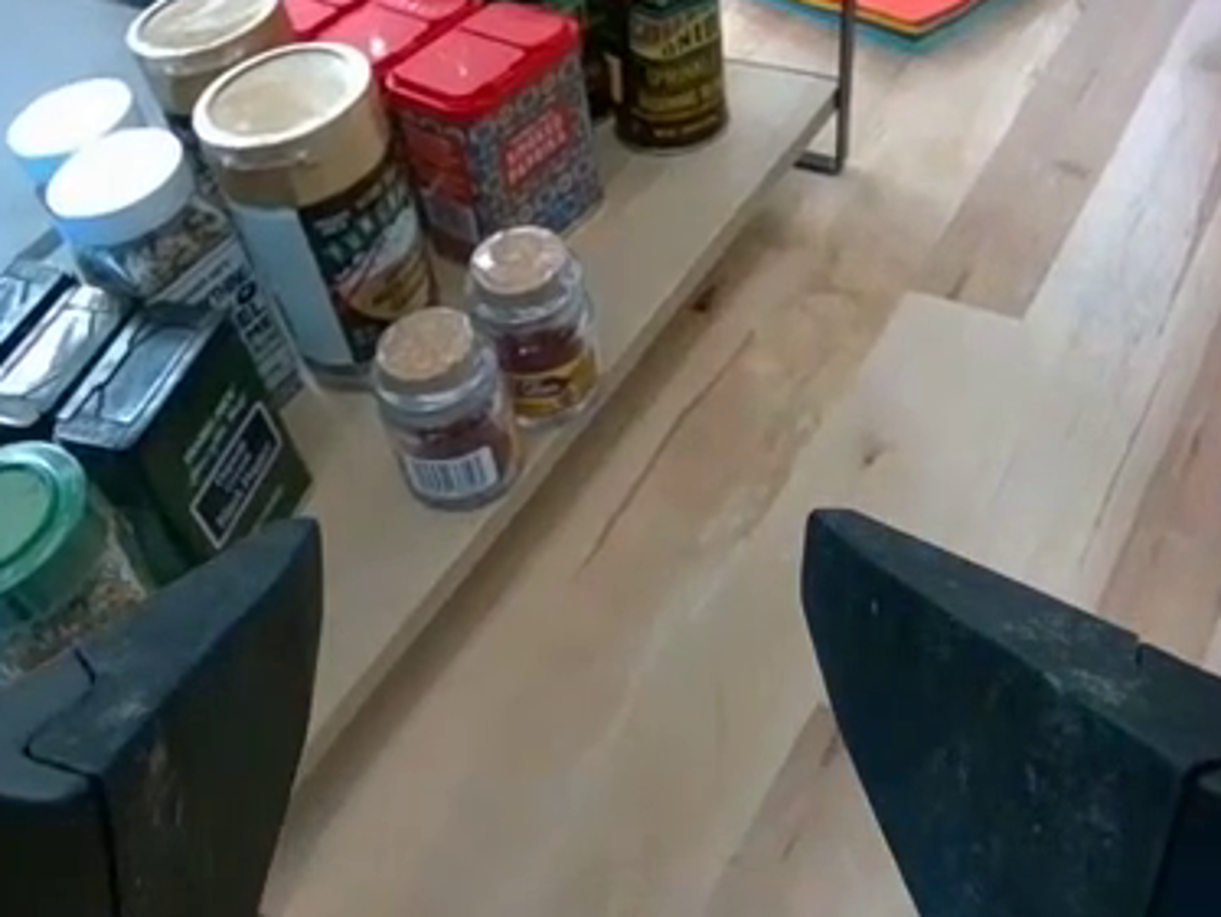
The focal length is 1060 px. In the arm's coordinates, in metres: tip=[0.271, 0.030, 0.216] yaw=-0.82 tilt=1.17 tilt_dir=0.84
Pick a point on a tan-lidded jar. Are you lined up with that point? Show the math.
Tan-lidded jar: pixel (292, 125)
Going straight down, the gripper lands: below the image
Gap right in the image: about -0.072 m
Gap up in the image: about 0.213 m
Image right, in the arm's axes = (cos(yaw), sin(yaw)) = (cos(-0.82), sin(-0.82)) = (0.682, -0.731)
Image up, in the arm's axes = (-sin(yaw), cos(yaw)) = (0.731, 0.682)
Move = gap right * image right + gap up * image up = -0.072 * (0.682, -0.731) + 0.213 * (0.731, 0.682) = (0.107, 0.198) m
New position = tip + move = (0.271, 0.030) + (0.107, 0.198) = (0.378, 0.228) m
Length of the move = sqrt(0.107^2 + 0.198^2) = 0.225 m
Lined up (within 0.02 m)? 0.225 >= 0.02, so no
